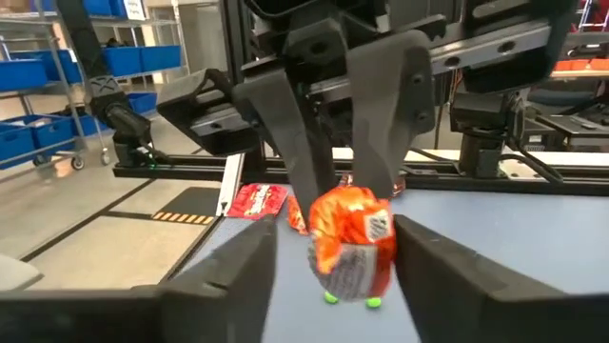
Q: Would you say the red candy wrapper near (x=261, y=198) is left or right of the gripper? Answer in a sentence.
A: That's left.
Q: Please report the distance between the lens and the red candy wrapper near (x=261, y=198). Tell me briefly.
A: Somewhere near 0.439 m.
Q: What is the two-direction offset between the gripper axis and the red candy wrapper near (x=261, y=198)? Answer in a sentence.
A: Shift 0.076 m to the left and 0.132 m down.
